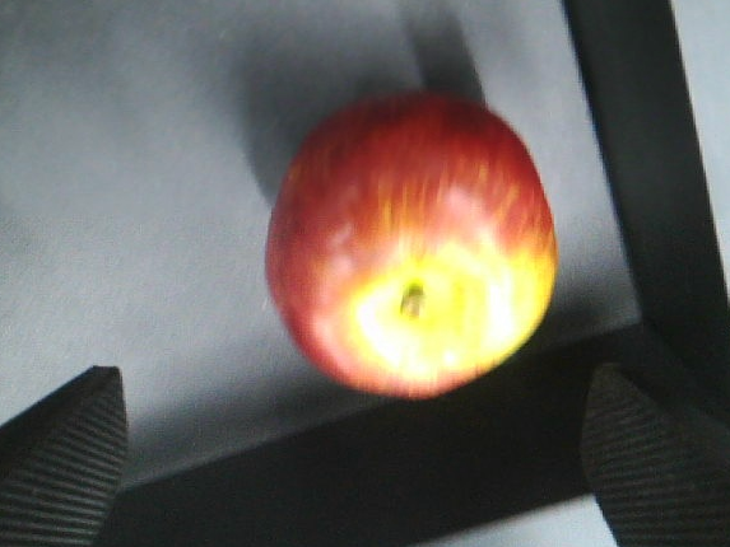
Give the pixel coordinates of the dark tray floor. (105,199)
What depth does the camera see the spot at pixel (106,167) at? 20.7 centimetres
